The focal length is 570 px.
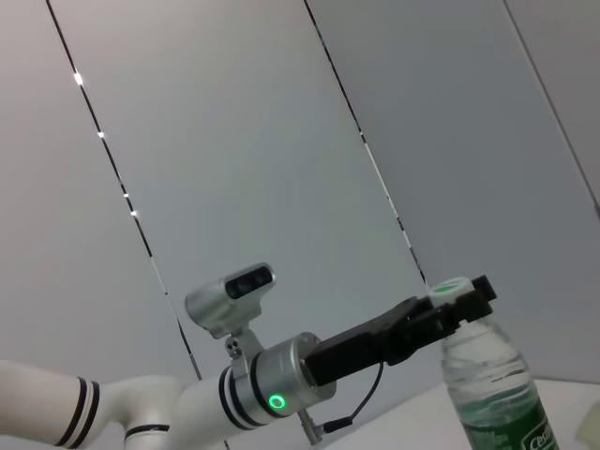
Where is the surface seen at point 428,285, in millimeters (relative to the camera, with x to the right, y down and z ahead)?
(202, 98, 938)

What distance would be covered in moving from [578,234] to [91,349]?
24.71 inches

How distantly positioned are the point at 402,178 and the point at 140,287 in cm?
42.5

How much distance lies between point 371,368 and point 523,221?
353 mm

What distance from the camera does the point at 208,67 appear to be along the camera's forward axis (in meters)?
0.885

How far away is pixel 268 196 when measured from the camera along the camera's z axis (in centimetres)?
88.4

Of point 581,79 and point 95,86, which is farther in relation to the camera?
point 95,86

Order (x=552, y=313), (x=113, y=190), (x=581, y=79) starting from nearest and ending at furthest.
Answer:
(x=581, y=79), (x=552, y=313), (x=113, y=190)

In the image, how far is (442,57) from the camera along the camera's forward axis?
701mm

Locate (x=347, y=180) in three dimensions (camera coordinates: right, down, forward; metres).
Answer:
(0.067, -0.075, 0.927)

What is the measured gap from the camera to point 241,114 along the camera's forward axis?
890mm

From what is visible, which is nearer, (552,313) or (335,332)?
(552,313)

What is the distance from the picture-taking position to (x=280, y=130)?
35.68 inches

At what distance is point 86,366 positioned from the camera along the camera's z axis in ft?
2.536

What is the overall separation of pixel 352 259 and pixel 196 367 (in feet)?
0.955

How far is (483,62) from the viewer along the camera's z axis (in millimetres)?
645

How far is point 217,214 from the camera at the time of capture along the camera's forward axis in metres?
0.856

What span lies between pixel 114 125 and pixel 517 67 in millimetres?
548

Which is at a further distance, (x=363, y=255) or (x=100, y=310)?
(x=363, y=255)

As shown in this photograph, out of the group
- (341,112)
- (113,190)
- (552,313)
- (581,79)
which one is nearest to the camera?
(581,79)

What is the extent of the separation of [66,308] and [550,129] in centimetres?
64.3

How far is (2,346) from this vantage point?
2.435 ft

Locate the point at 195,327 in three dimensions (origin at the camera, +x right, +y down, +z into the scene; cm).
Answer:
(-16.1, 14.7, 82.5)
